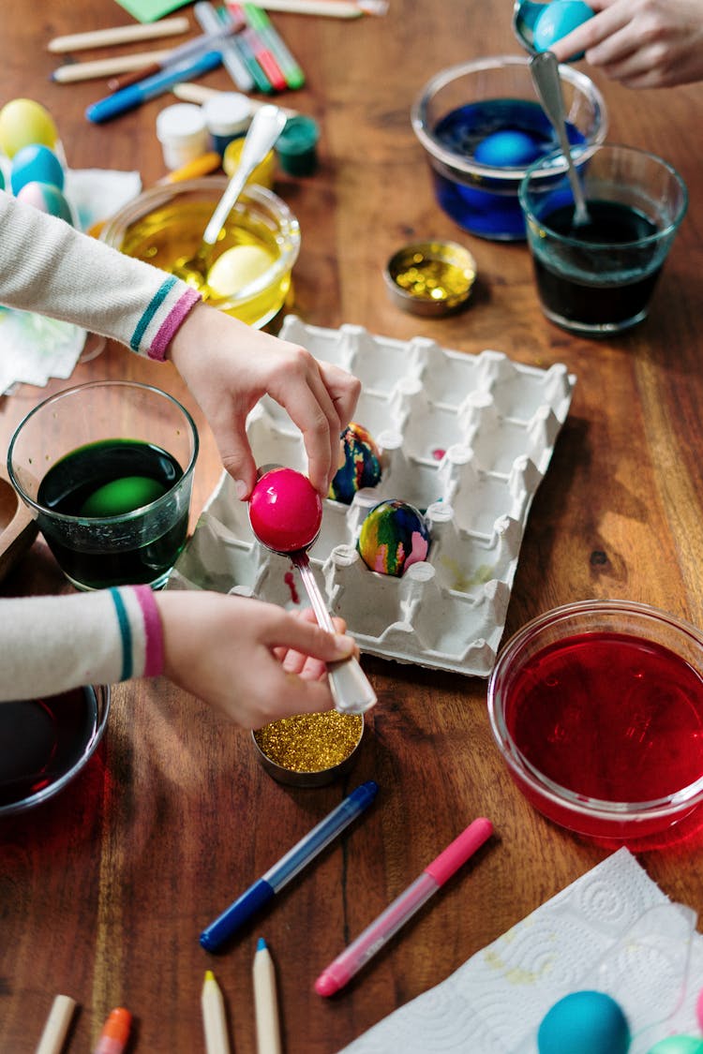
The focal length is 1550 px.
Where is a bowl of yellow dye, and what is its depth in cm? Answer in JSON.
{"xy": [235, 250], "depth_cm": 110.5}
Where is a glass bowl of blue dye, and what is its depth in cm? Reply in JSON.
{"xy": [497, 137], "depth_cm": 115.7}
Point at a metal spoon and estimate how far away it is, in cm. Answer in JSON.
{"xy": [336, 672], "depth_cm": 81.1}
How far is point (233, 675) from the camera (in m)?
0.795
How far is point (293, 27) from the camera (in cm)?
134.6
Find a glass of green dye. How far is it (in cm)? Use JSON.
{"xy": [109, 480], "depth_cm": 93.8}
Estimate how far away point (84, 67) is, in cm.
129.8
